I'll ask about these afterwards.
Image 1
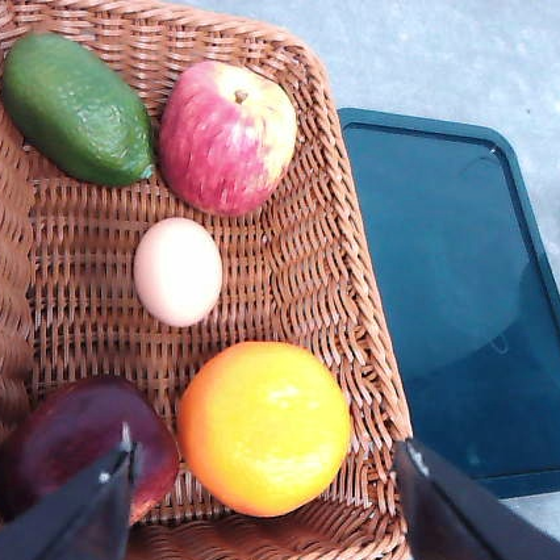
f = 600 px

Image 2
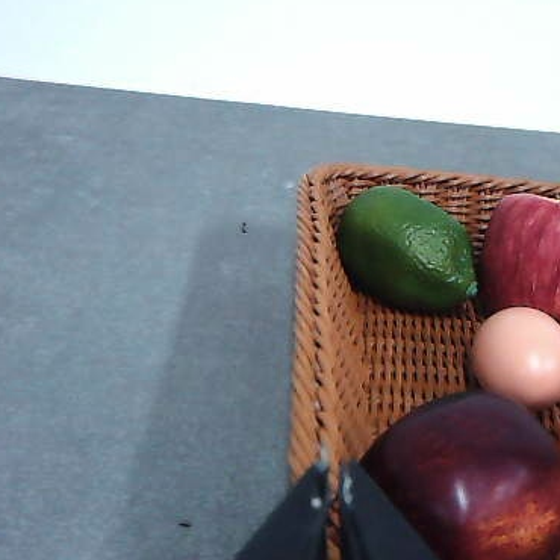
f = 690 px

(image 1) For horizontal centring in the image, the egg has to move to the right.
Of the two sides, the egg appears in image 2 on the right.
